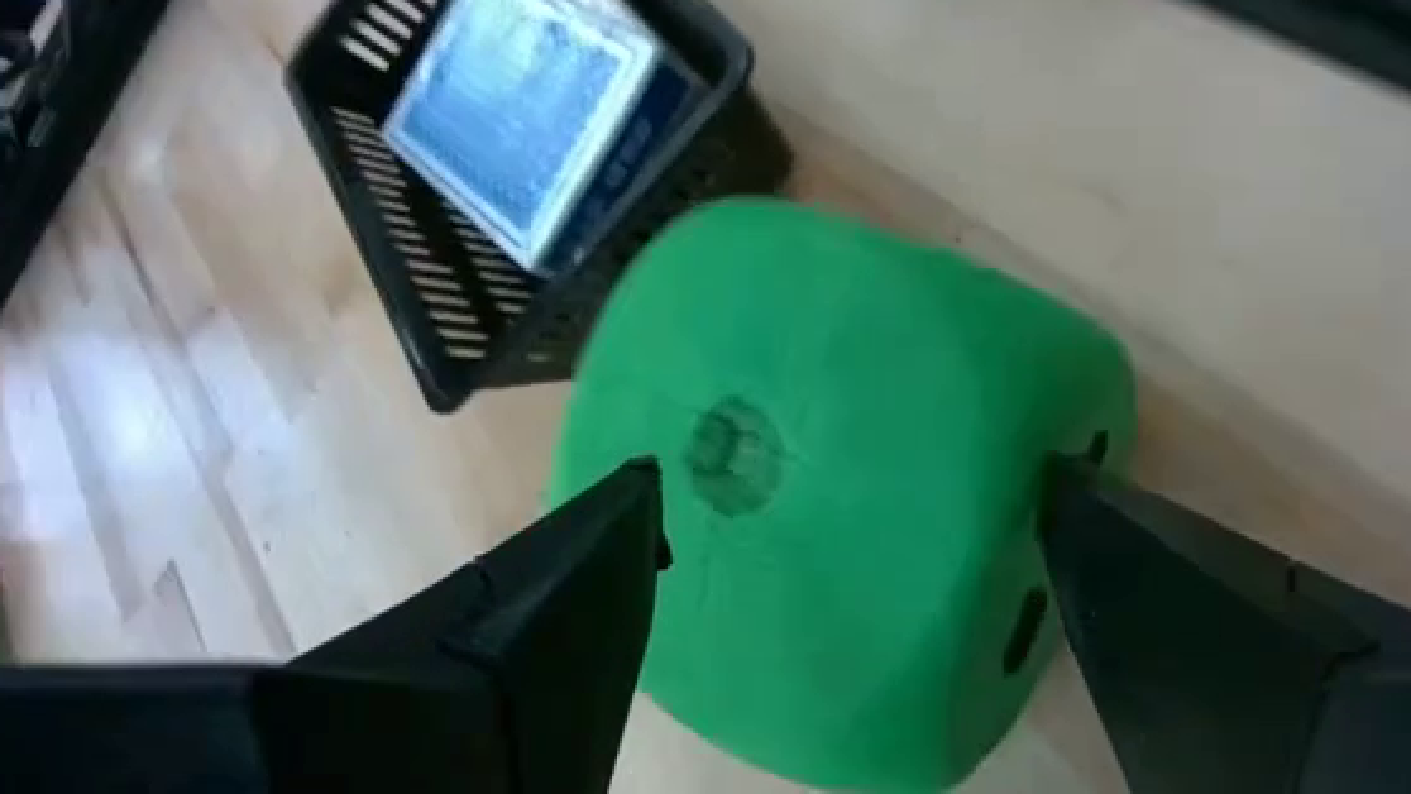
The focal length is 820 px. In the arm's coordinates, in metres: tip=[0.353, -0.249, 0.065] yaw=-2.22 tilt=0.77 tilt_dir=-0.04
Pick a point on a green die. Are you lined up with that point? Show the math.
Green die: at (850, 380)
Spot straight below the gripper: (857, 489)
Offset right in the picture ≈ 0.000 m
Offset up in the picture ≈ 0.015 m
Picture right, in the arm's axes = (cos(yaw), sin(yaw)) = (cos(-2.22), sin(-2.22)) = (-0.605, -0.797)
Picture up, in the arm's axes = (-sin(yaw), cos(yaw)) = (0.797, -0.605)
Move = offset right × picture right + offset up × picture up = 0.000 × (-0.605, -0.797) + 0.015 × (0.797, -0.605) = (0.012, -0.009) m
New position = tip + move = (0.353, -0.249) + (0.012, -0.009) = (0.365, -0.258) m
Distance to move = √(0.012² + (-0.009)²) = 0.015 m
Lined up (within 0.02 m)? 0.015 < 0.02, so yes
